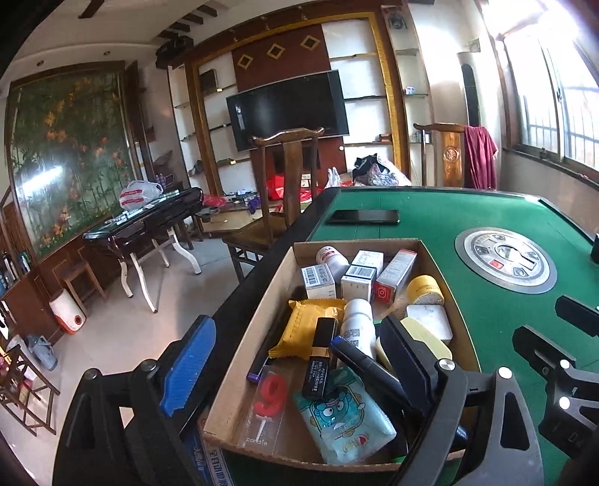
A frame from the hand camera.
Does the surface at (248, 122) lie beyond 5 ft of the camera? Yes or no?
Yes

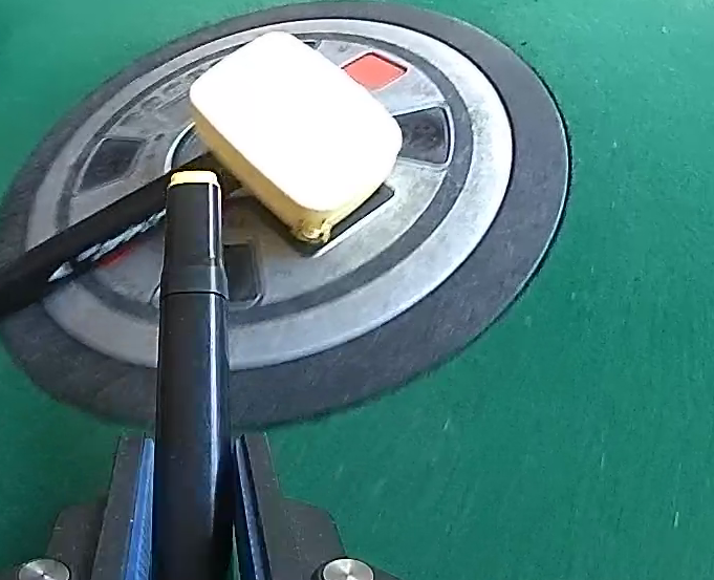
Does the surface at (388, 436) lie beyond 0.27 ft of the camera? Yes or no?
Yes

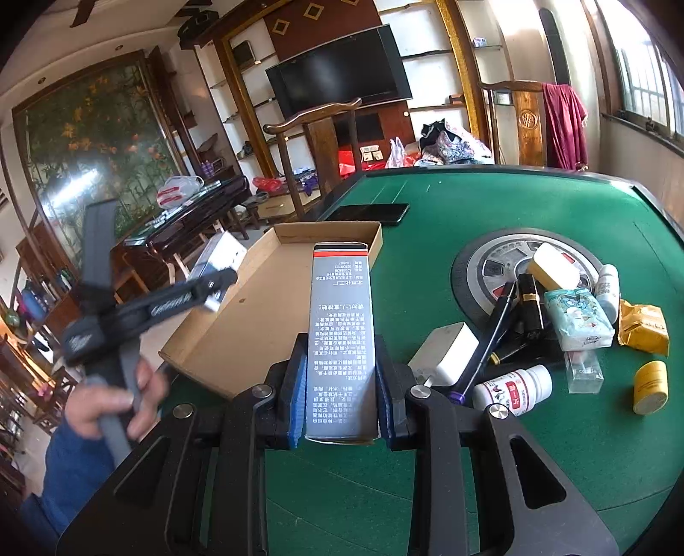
Does the surface at (231, 120) lie beyond 5.5 ft of the camera? Yes or no?
Yes

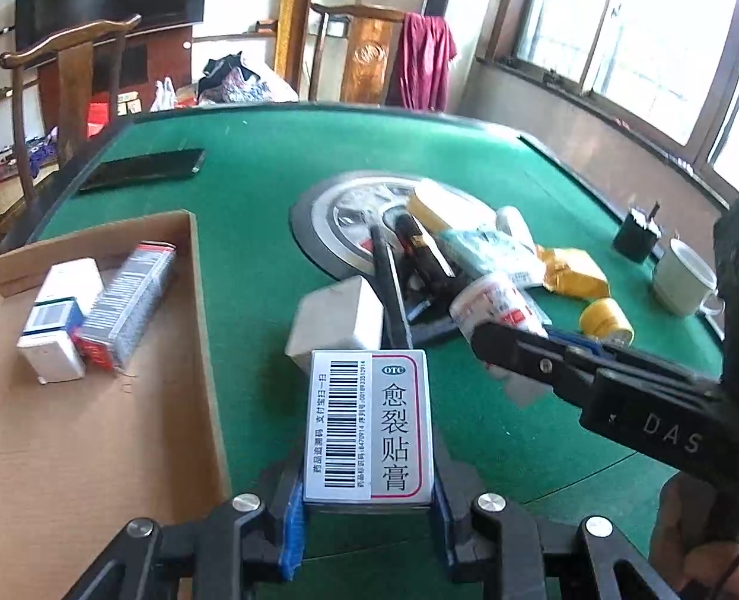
Does the surface at (279, 351) lie beyond 1 ft of the camera? Yes or no?
No

